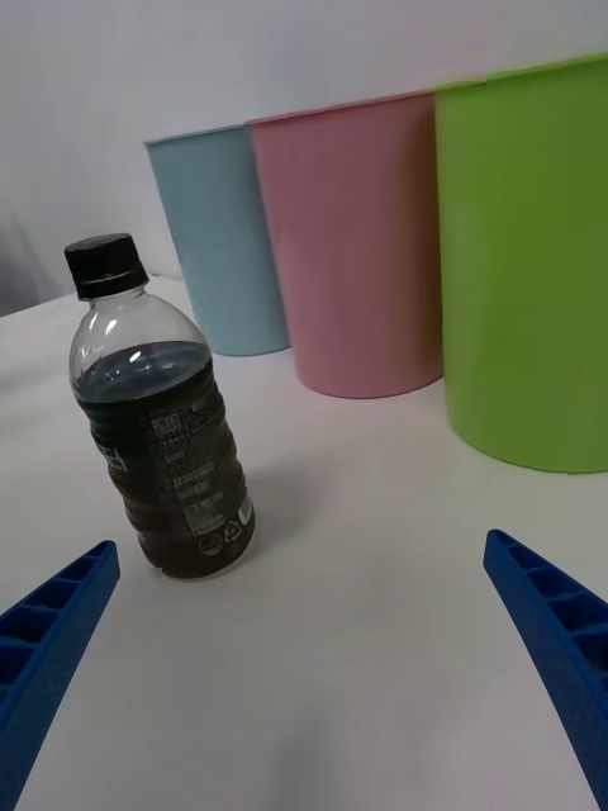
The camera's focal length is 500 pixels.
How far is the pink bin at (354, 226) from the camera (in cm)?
37.4
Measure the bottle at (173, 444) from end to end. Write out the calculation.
True span ≈ 18.5 cm
Edges: (85, 241), (226, 565)
Span in the image = √((226 − 85)² + (565 − 241)²) = 353 px
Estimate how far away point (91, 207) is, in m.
0.998
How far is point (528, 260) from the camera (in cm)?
25.7
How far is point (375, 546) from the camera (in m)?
0.286
